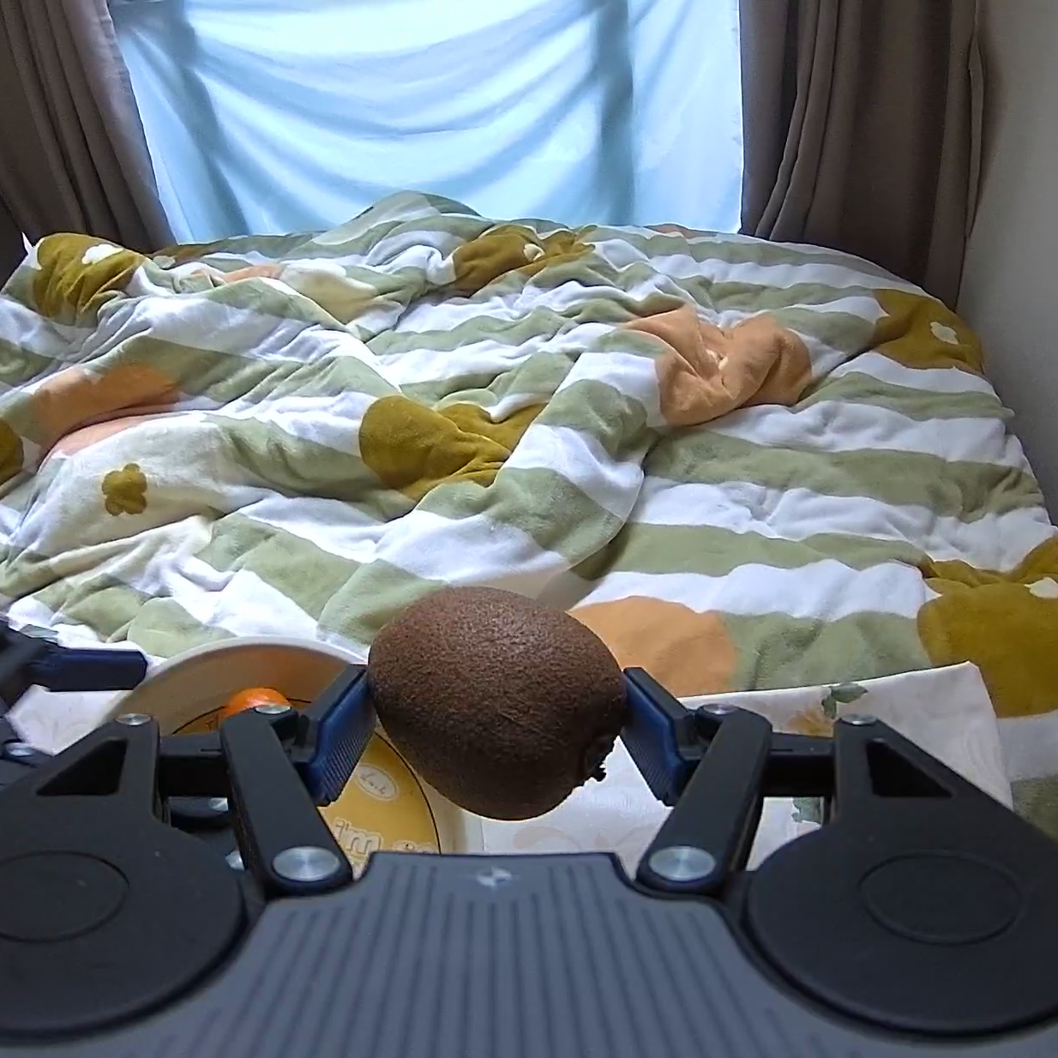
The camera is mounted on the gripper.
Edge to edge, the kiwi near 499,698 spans 4.5 cm.
